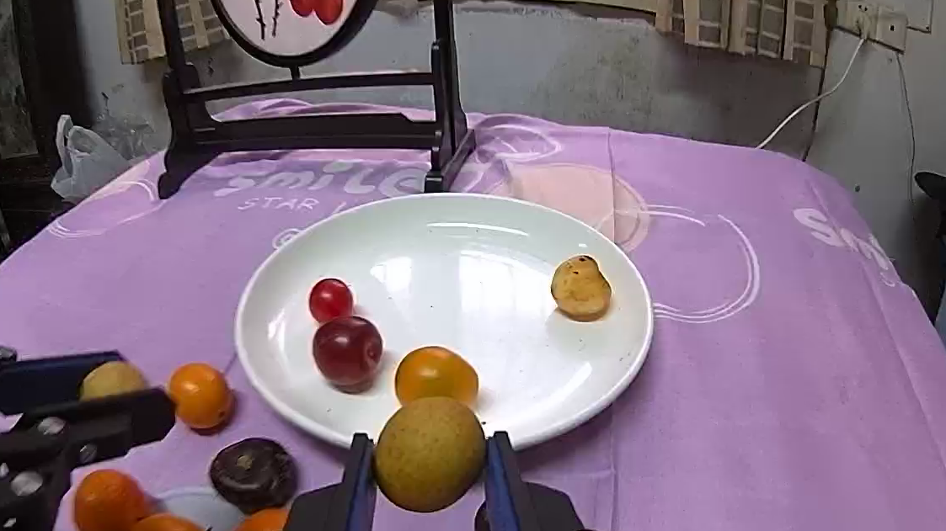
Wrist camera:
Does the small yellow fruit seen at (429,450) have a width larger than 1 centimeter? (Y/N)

Y

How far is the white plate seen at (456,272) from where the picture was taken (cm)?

Around 37.5 centimeters.

